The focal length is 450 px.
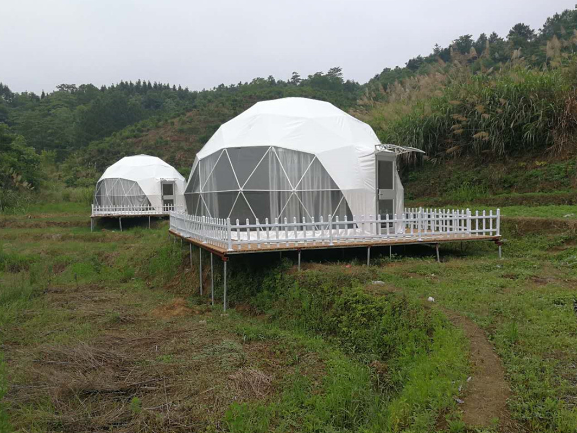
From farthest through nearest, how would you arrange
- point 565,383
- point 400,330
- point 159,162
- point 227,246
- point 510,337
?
point 159,162
point 227,246
point 400,330
point 510,337
point 565,383

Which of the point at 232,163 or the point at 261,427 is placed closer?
the point at 261,427

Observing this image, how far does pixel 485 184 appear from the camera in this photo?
15.9 m

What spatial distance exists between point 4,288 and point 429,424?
36.9 feet

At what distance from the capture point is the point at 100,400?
5392 millimetres

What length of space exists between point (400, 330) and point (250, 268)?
16.9 feet

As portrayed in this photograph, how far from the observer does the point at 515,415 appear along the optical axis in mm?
3877

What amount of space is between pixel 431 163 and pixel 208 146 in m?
9.11

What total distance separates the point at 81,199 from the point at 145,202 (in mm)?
8944

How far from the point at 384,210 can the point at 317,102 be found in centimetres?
430

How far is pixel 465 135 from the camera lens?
1699 centimetres

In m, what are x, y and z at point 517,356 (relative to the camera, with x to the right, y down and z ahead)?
(2.62, 1.60, 5.00)

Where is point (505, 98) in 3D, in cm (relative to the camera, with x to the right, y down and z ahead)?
(770, -420, 1570)

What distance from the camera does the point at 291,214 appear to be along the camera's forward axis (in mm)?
12203

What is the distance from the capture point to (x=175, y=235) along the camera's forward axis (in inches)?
622

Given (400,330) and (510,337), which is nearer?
(510,337)

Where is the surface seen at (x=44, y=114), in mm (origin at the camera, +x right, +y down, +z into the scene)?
(-33313, -13832, 62140)

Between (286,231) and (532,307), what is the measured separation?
5.34 m

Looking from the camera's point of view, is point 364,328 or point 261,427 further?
point 364,328

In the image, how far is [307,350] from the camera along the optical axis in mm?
6958

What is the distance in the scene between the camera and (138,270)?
50.2 feet

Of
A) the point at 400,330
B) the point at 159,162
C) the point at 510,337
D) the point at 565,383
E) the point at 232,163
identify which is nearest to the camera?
the point at 565,383

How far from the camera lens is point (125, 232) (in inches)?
875
